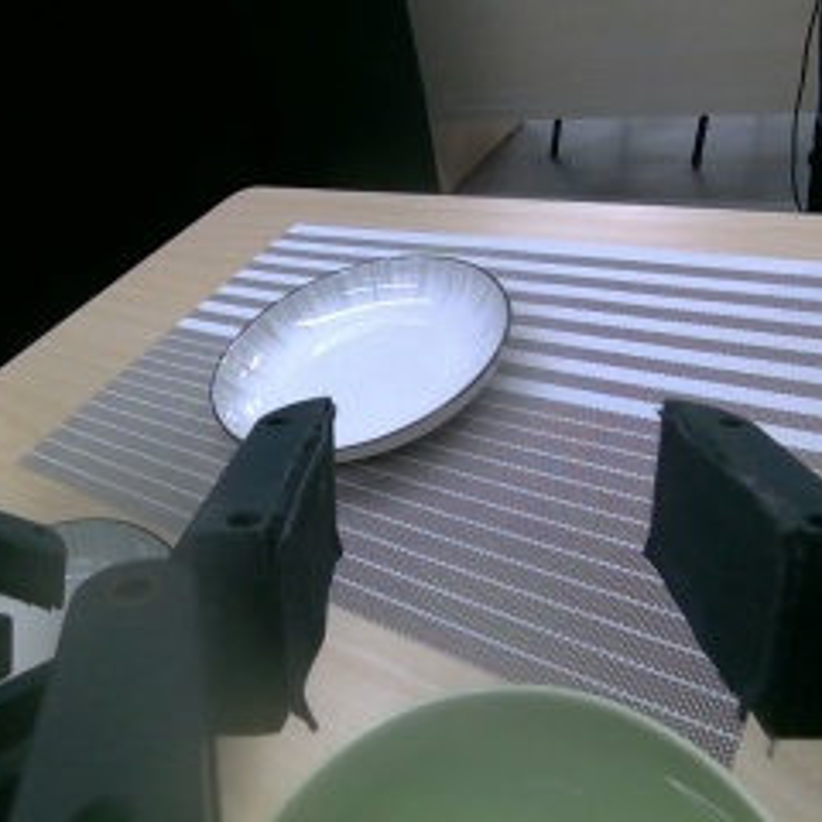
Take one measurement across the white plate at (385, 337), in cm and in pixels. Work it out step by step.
True span: about 17.6 cm
Edges: (227, 428), (503, 290)
Apparent span = sqrt((503 - 227)^2 + (428 - 290)^2) = 309 px
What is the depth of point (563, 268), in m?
0.488
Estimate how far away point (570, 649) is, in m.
0.291
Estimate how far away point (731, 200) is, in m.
1.732
